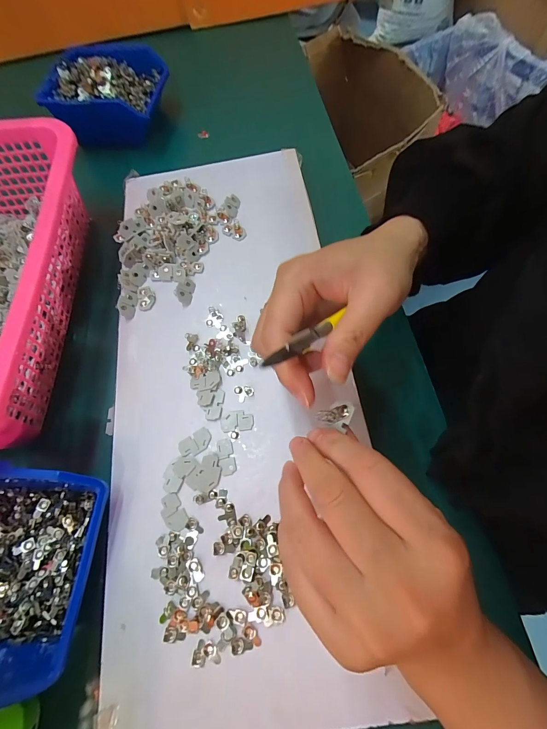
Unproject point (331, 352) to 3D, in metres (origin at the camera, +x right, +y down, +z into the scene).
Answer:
(0.030, -0.006, 0.164)

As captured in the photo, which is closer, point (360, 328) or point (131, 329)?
point (360, 328)

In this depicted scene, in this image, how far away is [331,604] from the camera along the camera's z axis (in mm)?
130

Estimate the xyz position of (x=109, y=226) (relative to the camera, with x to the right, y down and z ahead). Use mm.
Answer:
(-282, -239, 540)

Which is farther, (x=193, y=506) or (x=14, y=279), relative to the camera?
(x=14, y=279)

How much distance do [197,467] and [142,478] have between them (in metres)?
0.044

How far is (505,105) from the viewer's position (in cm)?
101.8

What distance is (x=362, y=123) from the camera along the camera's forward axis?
2.686ft

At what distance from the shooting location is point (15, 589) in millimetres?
224

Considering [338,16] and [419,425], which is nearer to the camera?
[419,425]

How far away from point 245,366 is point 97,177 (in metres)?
0.426

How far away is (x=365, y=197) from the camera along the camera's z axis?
79.2 cm

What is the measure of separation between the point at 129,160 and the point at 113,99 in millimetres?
86

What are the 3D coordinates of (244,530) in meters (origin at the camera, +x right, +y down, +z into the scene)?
(-0.021, 0.119, 0.225)

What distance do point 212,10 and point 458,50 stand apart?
0.980m

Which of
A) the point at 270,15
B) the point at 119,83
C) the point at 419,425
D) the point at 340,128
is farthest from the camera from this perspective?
the point at 340,128

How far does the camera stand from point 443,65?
1082 millimetres

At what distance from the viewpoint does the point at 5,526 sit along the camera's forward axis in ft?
0.789

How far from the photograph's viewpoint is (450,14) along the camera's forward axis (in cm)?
165.7

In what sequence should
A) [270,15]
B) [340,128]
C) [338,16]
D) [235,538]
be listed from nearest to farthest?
1. [235,538]
2. [270,15]
3. [340,128]
4. [338,16]

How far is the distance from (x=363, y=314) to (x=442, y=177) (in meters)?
0.175

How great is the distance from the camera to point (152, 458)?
25.0 cm
